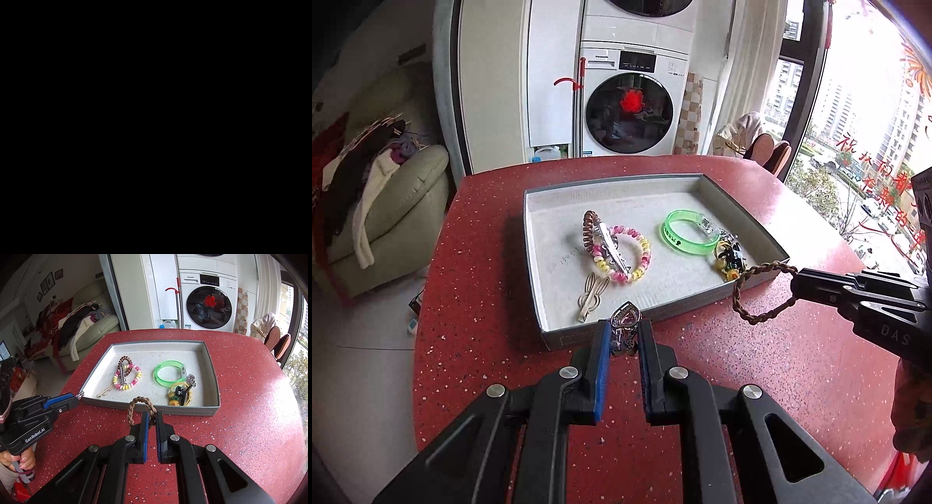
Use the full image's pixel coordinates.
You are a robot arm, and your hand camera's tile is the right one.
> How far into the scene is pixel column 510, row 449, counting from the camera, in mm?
approximately 50mm
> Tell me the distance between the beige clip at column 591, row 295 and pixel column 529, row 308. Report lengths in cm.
approximately 6.2cm
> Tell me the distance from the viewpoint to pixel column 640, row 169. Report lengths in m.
approximately 0.439m
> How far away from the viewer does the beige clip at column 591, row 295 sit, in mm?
approximately 223mm
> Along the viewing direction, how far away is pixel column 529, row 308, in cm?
approximately 21.5cm
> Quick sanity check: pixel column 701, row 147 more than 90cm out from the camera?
yes
